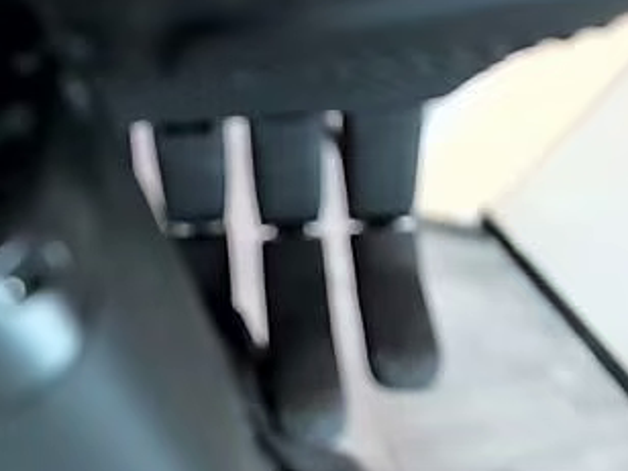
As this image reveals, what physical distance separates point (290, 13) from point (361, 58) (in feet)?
0.061

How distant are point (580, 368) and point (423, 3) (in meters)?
1.239

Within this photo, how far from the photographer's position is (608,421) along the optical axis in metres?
1.124

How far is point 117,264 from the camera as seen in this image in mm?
64

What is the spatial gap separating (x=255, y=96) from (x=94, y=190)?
34 millimetres

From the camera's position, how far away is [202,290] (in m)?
0.146

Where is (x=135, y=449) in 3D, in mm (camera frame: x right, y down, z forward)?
(-19, 23, 69)

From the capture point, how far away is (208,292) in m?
0.145

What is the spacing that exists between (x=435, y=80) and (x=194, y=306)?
4.9cm

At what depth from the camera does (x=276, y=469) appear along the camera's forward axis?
0.443 ft

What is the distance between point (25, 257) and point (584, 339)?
1351 millimetres

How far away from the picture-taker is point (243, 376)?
13.7 centimetres

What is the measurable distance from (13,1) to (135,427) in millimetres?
45

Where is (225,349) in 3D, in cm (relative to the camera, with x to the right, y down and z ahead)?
(-2.0, 2.5, 14.0)

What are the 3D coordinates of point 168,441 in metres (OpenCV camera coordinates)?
(-0.017, 0.023, 0.073)

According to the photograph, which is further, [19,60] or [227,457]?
[227,457]

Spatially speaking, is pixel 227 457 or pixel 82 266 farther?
pixel 227 457

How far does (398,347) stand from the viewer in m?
0.148

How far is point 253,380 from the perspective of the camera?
137mm

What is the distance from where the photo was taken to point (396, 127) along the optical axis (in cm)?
13.1
